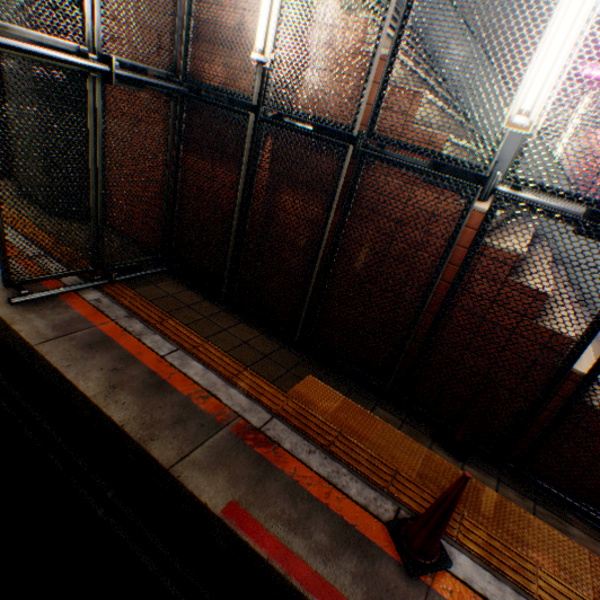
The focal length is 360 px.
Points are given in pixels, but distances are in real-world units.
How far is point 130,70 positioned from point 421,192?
136 inches

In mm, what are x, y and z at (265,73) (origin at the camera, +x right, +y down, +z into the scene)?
(-348, -2321, 3847)

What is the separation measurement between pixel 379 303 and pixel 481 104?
4.95m

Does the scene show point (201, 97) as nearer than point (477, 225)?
No

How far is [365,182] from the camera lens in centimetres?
385

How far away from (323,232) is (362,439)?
7.21 ft

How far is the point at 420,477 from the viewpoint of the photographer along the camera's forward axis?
3.27 m

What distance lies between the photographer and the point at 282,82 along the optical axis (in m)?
3.81

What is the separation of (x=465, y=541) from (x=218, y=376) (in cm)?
270

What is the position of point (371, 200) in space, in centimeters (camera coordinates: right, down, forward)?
(77, -105, 386)

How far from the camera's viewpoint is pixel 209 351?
4.18m

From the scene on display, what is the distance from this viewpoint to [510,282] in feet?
10.9

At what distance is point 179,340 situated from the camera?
423cm

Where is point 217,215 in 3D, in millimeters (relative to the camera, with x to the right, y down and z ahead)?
(-1151, -1161, 5142)

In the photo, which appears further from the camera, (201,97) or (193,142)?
(193,142)

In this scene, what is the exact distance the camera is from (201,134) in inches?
180

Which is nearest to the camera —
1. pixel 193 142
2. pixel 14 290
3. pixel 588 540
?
pixel 588 540

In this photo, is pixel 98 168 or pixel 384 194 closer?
pixel 384 194

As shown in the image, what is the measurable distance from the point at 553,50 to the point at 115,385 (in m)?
4.37

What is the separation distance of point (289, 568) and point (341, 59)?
4.43m

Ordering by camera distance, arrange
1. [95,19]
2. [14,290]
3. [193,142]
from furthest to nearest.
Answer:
[193,142]
[14,290]
[95,19]

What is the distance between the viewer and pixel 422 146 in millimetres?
3459

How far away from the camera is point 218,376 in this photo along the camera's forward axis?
3.86 metres
